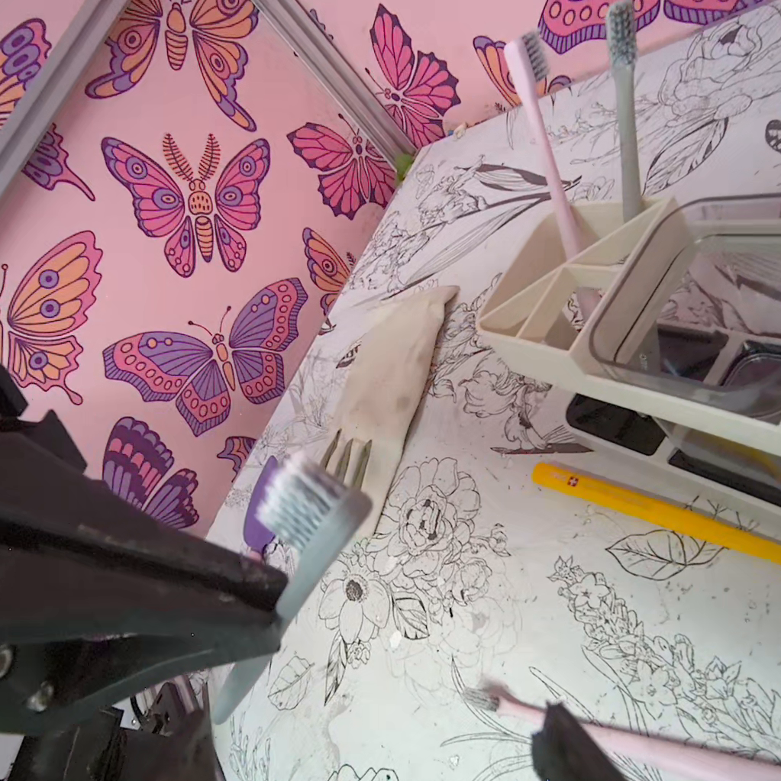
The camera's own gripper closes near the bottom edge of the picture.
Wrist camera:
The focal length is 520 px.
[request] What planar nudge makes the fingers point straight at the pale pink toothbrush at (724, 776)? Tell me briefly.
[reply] Adjust 14.2 cm right and 11.8 cm down.
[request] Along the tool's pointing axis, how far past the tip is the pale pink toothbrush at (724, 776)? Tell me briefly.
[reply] About 7.0 cm along the axis.
